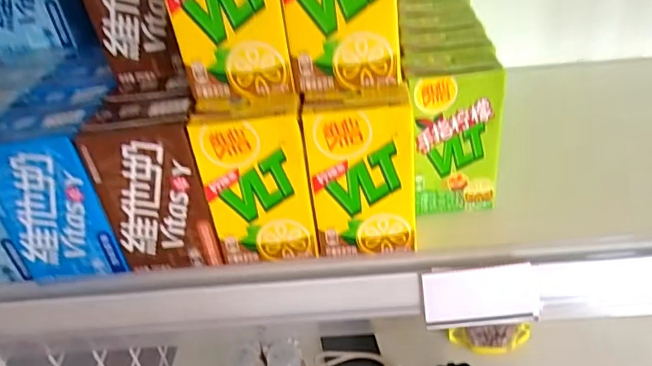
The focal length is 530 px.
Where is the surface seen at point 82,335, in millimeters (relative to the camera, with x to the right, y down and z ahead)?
(-243, 153, 541)

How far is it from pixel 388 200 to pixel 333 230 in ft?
0.14

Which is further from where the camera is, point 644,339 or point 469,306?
point 644,339

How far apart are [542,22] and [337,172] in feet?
1.26

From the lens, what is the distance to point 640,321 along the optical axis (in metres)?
0.73

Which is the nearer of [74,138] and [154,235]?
[74,138]

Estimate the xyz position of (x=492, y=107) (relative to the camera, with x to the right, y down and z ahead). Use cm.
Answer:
(10.9, -4.9, 34.7)

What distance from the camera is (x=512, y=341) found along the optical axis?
677 mm

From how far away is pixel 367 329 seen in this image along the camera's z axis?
744 mm

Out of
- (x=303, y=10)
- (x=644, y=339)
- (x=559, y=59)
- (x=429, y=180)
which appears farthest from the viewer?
(x=644, y=339)

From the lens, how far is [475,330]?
68.0cm

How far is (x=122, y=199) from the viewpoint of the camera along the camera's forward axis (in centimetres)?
33.9

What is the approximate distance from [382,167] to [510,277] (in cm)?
11.1

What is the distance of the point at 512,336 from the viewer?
677 mm

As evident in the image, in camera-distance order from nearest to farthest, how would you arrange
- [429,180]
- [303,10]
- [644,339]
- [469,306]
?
[303,10] → [469,306] → [429,180] → [644,339]

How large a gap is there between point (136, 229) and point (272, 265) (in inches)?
3.60

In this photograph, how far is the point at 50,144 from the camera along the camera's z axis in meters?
0.32

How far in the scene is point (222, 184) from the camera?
13.17 inches

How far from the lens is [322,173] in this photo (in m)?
0.33

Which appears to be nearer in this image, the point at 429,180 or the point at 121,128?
the point at 121,128

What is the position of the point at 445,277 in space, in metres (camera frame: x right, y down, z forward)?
(0.077, 0.061, 0.337)

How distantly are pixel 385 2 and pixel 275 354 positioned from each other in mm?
453

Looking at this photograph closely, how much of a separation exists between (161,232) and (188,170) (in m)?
0.05
